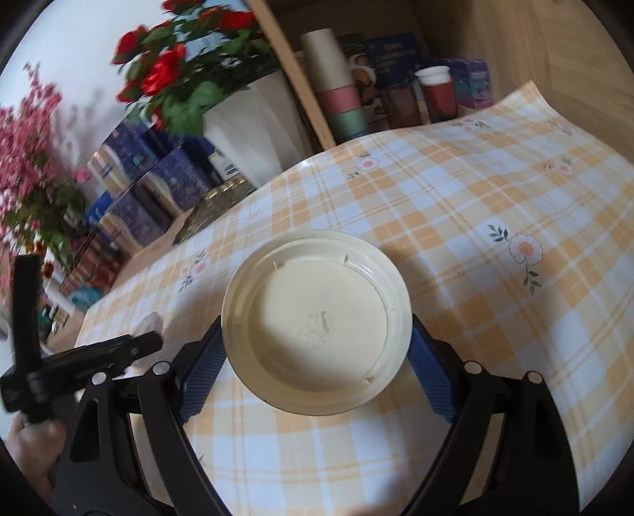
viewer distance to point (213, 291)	9.9 in
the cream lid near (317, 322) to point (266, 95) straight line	13.1 in
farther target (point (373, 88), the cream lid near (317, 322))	point (373, 88)
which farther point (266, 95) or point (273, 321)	point (266, 95)
